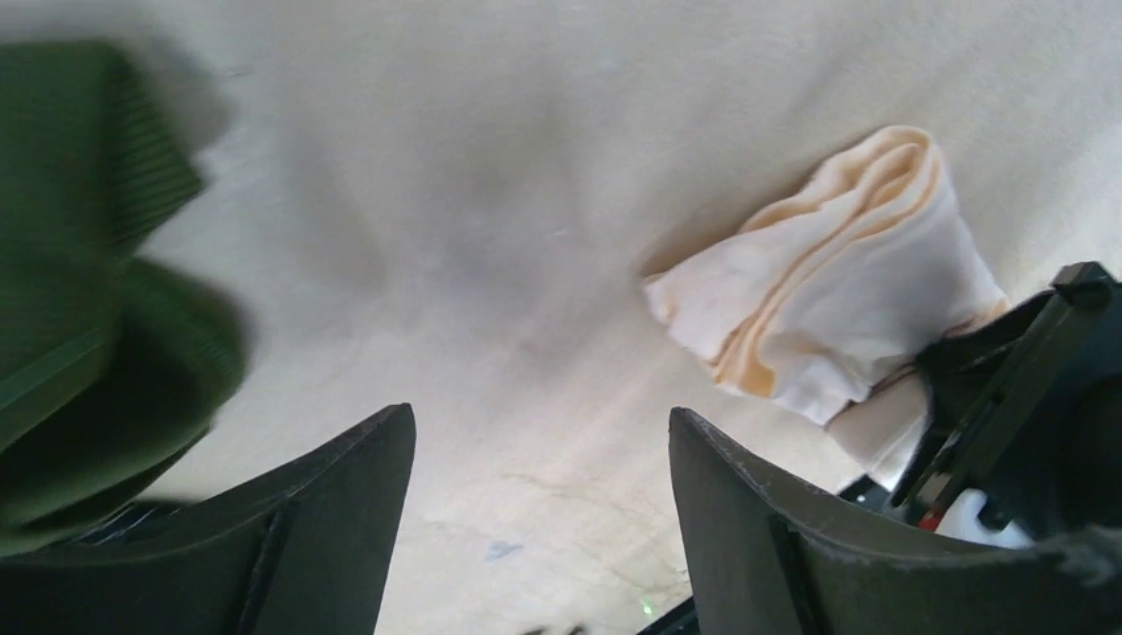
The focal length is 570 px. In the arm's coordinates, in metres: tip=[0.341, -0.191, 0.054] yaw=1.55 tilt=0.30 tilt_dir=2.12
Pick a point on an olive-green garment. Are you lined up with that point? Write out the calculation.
Olive-green garment: pixel (94, 330)
Spot straight below the gripper: (510, 314)
Error right in the image ≈ -0.079 m
Error up in the image ≈ 0.047 m, after correcting for the viewing angle (in raw pixels, the point is below the landing spot)
Image right, in the arm's axes = (cos(yaw), sin(yaw)) = (cos(1.55), sin(1.55)) = (0.021, 1.000)
Image up, in the arm's axes = (-sin(yaw), cos(yaw)) = (-1.000, 0.021)
Move = error right * image right + error up * image up = -0.079 * (0.021, 1.000) + 0.047 * (-1.000, 0.021) = (-0.049, -0.078) m
Goal = tip + move = (0.341, -0.191) + (-0.049, -0.078) = (0.292, -0.269) m
Distance to move = sqrt((-0.049)^2 + (-0.078)^2) = 0.092 m
Lined up (within 0.02 m)? 0.092 >= 0.02, so no
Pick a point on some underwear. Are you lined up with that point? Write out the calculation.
Underwear: pixel (827, 298)
Spot straight below the gripper: (510, 314)
Error right in the image ≈ 0.124 m
Error up in the image ≈ -0.019 m, after correcting for the viewing angle (in raw pixels, the point is above the landing spot)
Image right, in the arm's axes = (cos(yaw), sin(yaw)) = (cos(1.55), sin(1.55)) = (0.021, 1.000)
Image up, in the arm's axes = (-sin(yaw), cos(yaw)) = (-1.000, 0.021)
Move = error right * image right + error up * image up = 0.124 * (0.021, 1.000) + (-0.019) * (-1.000, 0.021) = (0.022, 0.124) m
Goal = tip + move = (0.341, -0.191) + (0.022, 0.124) = (0.363, -0.067) m
Distance to move = sqrt(0.022^2 + 0.124^2) = 0.126 m
Lined up (within 0.02 m)? 0.126 >= 0.02, so no
